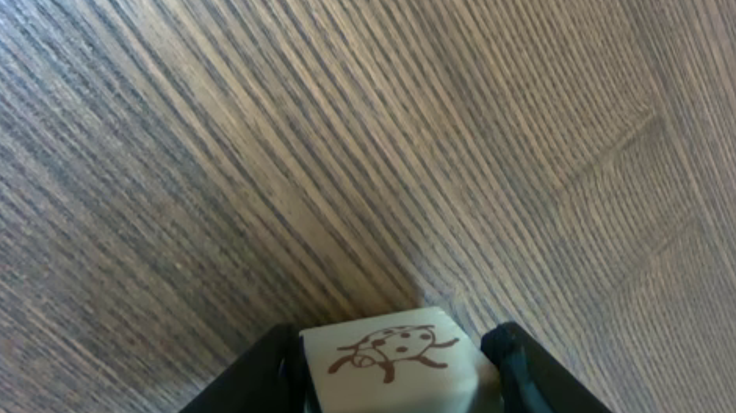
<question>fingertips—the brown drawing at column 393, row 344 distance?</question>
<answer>4 mm</answer>
